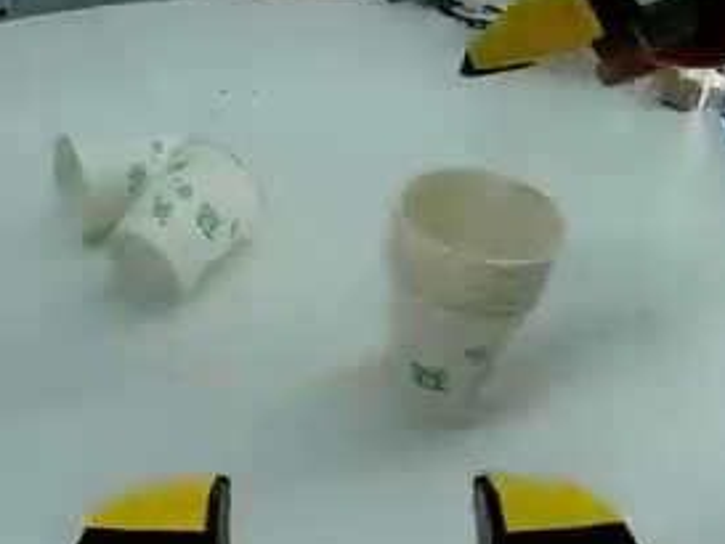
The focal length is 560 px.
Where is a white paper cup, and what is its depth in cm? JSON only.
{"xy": [197, 210], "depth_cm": 30.8}
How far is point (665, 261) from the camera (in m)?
0.396
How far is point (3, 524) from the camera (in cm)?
18.3
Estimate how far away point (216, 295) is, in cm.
32.7
